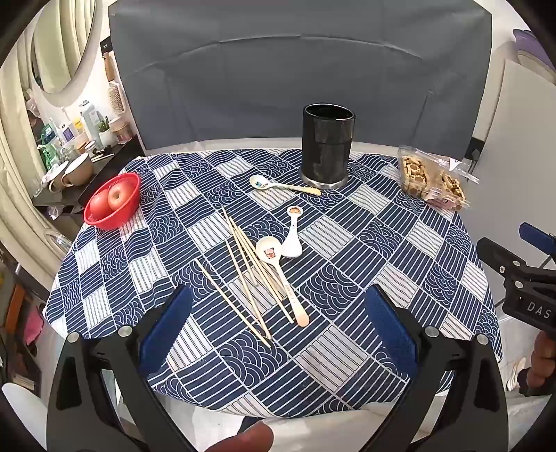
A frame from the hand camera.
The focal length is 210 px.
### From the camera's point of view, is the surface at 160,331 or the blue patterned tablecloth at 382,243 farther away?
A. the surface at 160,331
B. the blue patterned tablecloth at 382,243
B

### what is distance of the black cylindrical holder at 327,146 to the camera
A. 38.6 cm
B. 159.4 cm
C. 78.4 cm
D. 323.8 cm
A

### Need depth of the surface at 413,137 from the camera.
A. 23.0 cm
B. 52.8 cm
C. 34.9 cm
B

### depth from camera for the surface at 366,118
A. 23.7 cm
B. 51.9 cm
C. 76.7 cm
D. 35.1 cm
B

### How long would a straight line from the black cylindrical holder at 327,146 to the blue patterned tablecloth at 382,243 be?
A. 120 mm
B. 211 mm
B

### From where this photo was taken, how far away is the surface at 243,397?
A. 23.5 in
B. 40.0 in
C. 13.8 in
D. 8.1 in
D

